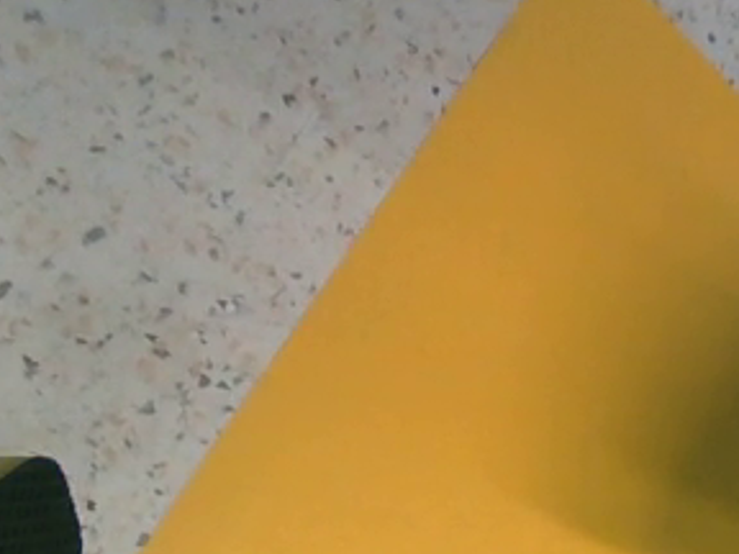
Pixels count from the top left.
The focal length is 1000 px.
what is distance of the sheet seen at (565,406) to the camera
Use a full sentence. The estimated depth of the sheet seen at (565,406) from the camera is 257 millimetres.
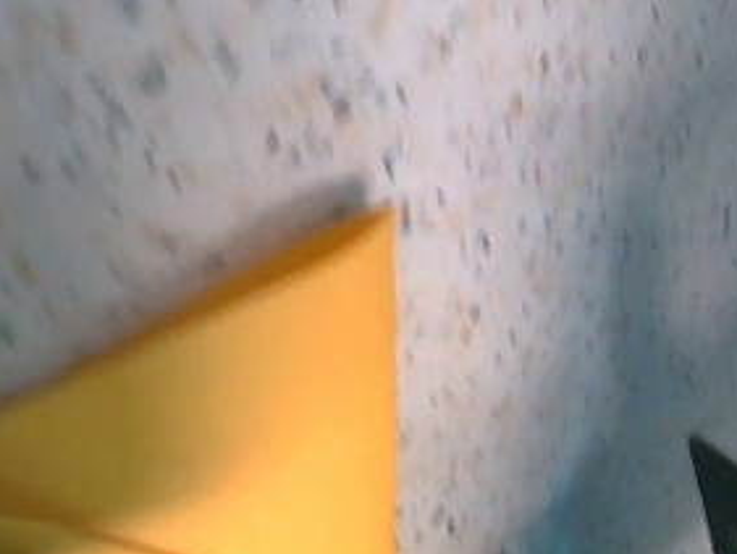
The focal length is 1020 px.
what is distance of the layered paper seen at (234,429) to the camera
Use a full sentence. The estimated depth of the layered paper seen at (234,429) from the camera is 108 millimetres.
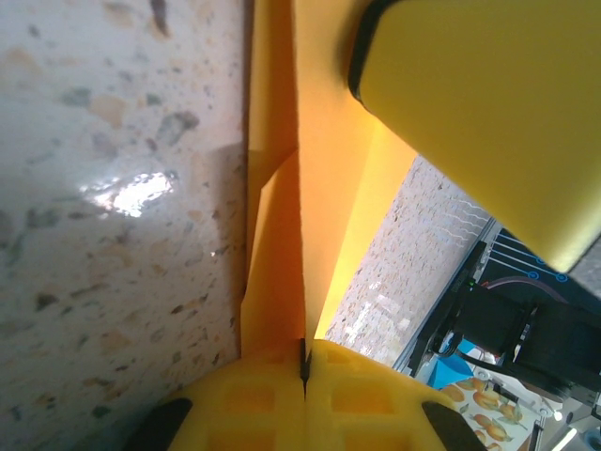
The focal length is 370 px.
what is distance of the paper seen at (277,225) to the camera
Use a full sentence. The estimated depth of the paper seen at (277,225) from the camera is 66 millimetres.
